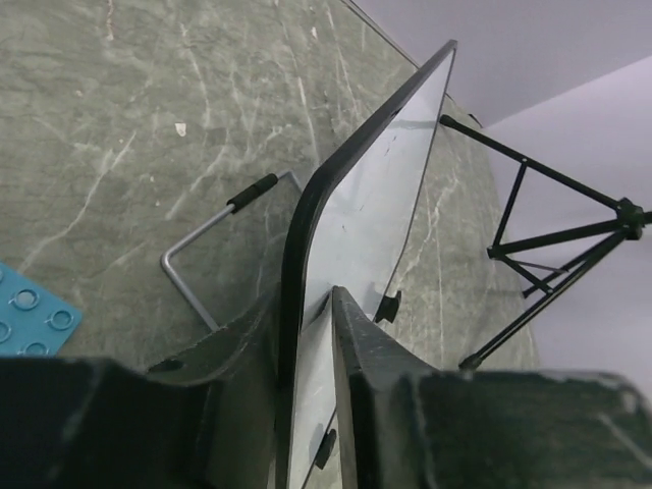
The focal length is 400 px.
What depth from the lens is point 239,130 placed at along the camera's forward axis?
318mm

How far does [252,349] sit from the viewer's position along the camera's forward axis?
0.089 metres

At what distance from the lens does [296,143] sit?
371mm

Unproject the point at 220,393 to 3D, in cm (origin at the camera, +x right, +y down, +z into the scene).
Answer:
(-1.7, 2.4, 6.5)

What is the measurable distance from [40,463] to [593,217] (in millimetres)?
965

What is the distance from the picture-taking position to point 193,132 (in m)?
0.282

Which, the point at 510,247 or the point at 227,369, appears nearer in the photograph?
the point at 227,369

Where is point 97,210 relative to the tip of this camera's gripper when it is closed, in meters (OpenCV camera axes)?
(-0.119, -0.038, 0.068)

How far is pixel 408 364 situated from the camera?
0.256 feet

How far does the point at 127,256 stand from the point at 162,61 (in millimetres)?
145

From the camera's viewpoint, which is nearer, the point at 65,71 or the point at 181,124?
the point at 65,71

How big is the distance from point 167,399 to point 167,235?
0.217 m

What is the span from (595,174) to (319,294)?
2.899ft

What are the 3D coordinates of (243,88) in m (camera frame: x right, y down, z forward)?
(-0.068, -0.134, 0.335)

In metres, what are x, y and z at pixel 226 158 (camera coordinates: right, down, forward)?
(-0.074, -0.067, 0.300)

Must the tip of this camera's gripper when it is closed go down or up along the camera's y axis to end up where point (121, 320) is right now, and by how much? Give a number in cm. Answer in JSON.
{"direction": "down", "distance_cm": 2.2}

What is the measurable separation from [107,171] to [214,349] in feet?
0.611

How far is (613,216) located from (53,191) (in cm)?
92.0

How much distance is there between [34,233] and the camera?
0.192 m

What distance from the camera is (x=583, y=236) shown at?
1.948 ft

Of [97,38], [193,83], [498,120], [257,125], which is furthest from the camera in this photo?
[498,120]

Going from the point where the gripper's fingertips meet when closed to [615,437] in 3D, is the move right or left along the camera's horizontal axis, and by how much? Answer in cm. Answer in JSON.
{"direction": "right", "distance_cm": 2.9}

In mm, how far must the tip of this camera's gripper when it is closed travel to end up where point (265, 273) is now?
155

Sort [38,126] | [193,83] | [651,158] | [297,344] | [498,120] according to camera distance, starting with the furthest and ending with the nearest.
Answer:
[498,120] > [651,158] > [193,83] > [38,126] > [297,344]

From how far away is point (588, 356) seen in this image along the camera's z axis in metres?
0.793

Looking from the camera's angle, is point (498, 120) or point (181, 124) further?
point (498, 120)

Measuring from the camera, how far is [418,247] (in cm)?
51.1
